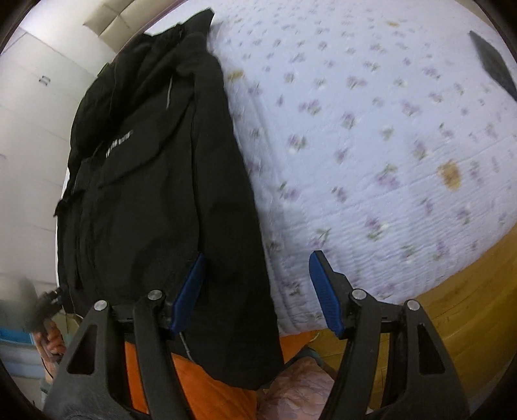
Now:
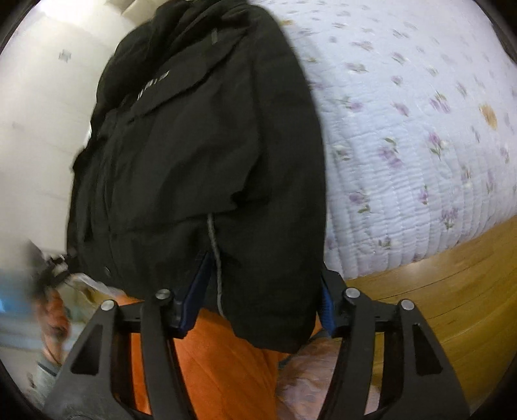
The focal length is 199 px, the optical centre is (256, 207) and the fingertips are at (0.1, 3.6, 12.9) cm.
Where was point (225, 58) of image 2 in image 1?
[174, 131]
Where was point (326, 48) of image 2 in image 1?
[271, 114]
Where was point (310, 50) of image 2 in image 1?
[255, 117]
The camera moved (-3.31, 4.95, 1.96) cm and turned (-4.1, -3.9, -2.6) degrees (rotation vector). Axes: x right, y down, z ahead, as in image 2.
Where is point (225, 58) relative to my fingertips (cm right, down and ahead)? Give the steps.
In image 1: (174, 131)
Lens distortion: too large to triangulate
Estimated depth ~ 13.7 cm
Right of the camera ~ -2.8 cm
Down from the camera ~ -13.2 cm
Offset = (right, down, depth) - fingertips = (-2.8, -13.2, 13.7) - (0.1, 3.6, 12.9) = (-2.9, -16.8, 0.8) cm
Between the fingers? no
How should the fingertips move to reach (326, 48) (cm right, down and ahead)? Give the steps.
In image 1: (271, 114)
Lens distortion: too large to triangulate
Estimated depth ~ 11.6 cm
Right of the camera ~ 5.7 cm
Down from the camera ~ -13.0 cm
Offset = (right, down, depth) - fingertips = (5.7, -13.0, 11.6) - (0.1, 3.6, 12.9) = (5.6, -16.6, -1.3) cm
Between the fingers? no
